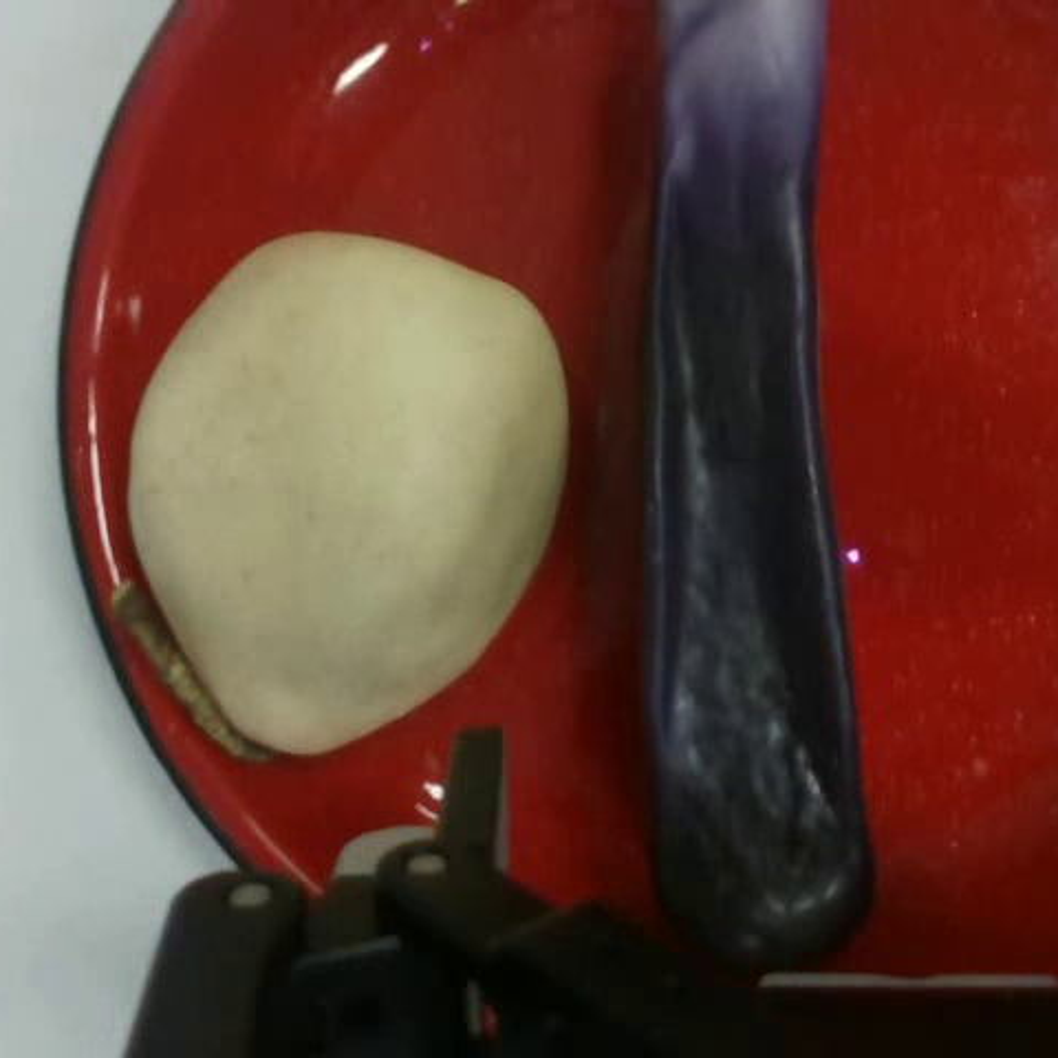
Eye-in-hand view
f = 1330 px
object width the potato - 7.2 centimeters.
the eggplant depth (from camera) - 21.8 centimeters.
